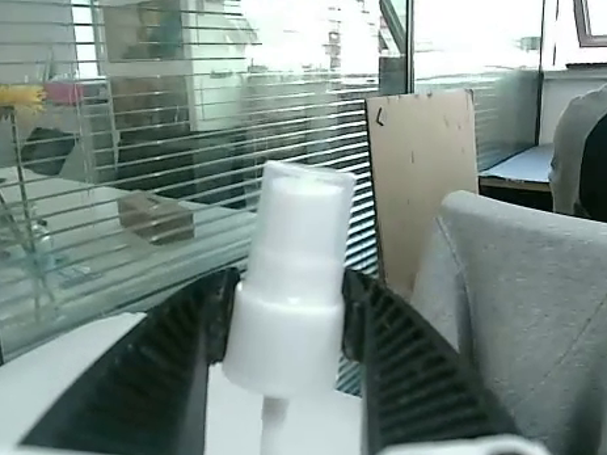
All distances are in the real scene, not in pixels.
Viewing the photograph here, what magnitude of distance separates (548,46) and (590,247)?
209.7 cm

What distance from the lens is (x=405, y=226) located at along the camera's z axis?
56.99 inches

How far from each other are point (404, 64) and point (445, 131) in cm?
24.5

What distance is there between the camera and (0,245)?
2.363ft

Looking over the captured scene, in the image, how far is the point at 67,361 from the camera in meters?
0.702

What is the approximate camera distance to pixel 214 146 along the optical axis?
3.207 ft

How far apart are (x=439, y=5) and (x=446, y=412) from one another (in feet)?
5.421

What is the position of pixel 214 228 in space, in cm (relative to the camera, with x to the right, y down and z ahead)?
(-15.0, 0.2, 100.2)

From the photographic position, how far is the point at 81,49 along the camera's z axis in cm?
76.0

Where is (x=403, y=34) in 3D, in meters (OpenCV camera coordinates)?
(0.242, -0.467, 1.418)

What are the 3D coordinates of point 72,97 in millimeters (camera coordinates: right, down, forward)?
(-299, -168, 761)

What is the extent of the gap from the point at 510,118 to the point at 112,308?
1685 mm

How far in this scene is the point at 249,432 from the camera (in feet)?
1.822

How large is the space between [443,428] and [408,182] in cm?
140.4

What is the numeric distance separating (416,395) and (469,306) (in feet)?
1.614

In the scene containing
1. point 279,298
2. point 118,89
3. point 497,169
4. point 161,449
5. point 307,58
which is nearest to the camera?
point 161,449

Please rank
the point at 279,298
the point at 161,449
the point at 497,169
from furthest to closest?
the point at 497,169 → the point at 279,298 → the point at 161,449

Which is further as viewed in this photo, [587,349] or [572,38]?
[572,38]

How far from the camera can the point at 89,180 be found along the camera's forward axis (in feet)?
2.628

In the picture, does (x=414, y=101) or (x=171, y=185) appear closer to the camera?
(x=171, y=185)

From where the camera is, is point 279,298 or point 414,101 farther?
point 414,101

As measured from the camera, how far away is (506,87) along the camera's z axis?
203.3 centimetres

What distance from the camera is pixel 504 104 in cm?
203.4
